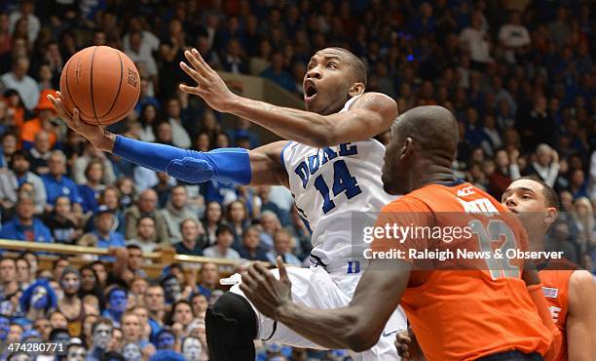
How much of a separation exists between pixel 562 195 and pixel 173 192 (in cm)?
501

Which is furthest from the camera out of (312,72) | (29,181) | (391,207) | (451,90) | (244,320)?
(451,90)

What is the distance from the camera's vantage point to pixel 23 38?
9.79 metres

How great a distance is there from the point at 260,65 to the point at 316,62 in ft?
24.7

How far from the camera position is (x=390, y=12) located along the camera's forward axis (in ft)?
46.9

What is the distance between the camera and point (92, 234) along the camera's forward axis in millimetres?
8281

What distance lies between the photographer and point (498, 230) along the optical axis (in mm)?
3164

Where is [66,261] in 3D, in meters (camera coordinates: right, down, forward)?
(-1.85, 0.65, 7.68)

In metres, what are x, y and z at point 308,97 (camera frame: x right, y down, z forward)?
(0.05, -0.41, 4.72)

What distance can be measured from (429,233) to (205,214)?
639cm

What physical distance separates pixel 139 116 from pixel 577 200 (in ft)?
17.1

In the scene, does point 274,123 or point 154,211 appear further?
point 154,211

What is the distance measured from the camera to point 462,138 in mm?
12461

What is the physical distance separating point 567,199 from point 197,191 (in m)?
4.52

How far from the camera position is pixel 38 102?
9.30 metres

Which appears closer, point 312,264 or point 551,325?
point 551,325

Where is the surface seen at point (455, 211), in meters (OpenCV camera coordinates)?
(0.50, 0.10, 3.05)

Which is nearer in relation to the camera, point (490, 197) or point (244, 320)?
point (490, 197)

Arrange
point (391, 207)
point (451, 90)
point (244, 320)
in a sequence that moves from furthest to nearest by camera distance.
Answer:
point (451, 90)
point (244, 320)
point (391, 207)

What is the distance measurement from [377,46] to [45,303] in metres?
7.43

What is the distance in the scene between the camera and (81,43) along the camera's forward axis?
10.5 metres

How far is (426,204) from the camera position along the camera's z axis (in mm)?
3020

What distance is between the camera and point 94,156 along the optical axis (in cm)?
898
